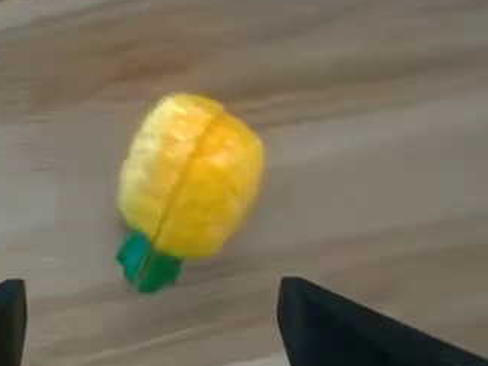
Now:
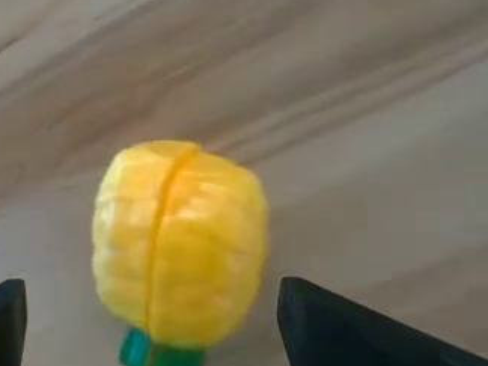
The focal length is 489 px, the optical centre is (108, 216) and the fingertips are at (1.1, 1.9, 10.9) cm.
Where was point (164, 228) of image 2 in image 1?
[196, 167]
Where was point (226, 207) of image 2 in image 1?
[241, 160]
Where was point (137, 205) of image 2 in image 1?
[178, 144]
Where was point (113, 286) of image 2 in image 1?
[138, 201]
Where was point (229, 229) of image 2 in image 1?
[238, 177]
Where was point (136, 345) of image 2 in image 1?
[135, 248]
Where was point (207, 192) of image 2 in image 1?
[231, 146]
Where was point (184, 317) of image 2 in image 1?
[185, 234]
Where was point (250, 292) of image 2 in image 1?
[234, 226]
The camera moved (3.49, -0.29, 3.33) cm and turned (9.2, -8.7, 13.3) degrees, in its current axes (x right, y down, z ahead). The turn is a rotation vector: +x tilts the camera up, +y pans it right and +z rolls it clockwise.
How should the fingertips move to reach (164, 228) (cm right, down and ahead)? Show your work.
In image 1: (196, 167)
Lens distortion: small
With the camera's turn undone = (196, 167) rotated by (-9.2, 8.7, -13.3) degrees = (269, 216)
Shift in x = 269 − 164 = 105 px
Pixels from centre = 269 − 108 = 161 px
Depth = (focal length × move right − pixels from centre × move ahead) / shift = (489 × 3.49 − 161 × 3.33) / 105 = (1706.61 − 536.13) / 105 = 1170.48 / 105 = 11.1 cm
Right of the camera = (x − centre x) × depth / focal length = (164 − 108) × 11.1 / 489 = 1.3 cm
Down from the camera = (y − centre y) × depth / focal length = (228 − 216) × 11.1 / 489 = 0.3 cm
From the fingertips = (right, down, depth) − fingertips = (1.3, 0.3, 11.1) − (1.1, 1.9, 10.9) = (0.2, -1.6, 0.2) cm
Would closing now pinch that exact spot? maybe
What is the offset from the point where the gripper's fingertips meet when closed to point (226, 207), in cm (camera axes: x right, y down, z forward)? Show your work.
In image 1: (241, 160)
Lens distortion: small
With the camera's turn undone = (241, 160) rotated by (-9.2, 8.7, -13.3) degrees = (314, 198)
Shift in x = 314 − 226 = 88 px
Pixels from centre = 314 − 108 = 206 px
Depth = (focal length × move right − pixels from centre × move ahead) / shift = (489 × 3.49 − 206 × 3.33) / 88 = (1706.61 − 685.98) / 88 = 1020.63 / 88 = 11.6 cm
Right of the camera = (x − centre x) × depth / focal length = (226 − 108) × 11.6 / 489 = 2.8 cm
Down from the camera = (y − centre y) × depth / focal length = (207 − 216) × 11.6 / 489 = -0.2 cm
From the fingertips = (right, down, depth) − fingertips = (2.8, -0.2, 11.6) − (1.1, 1.9, 10.9) = (1.7, -2.1, 0.7) cm
Would closing now pinch that exact spot? maybe
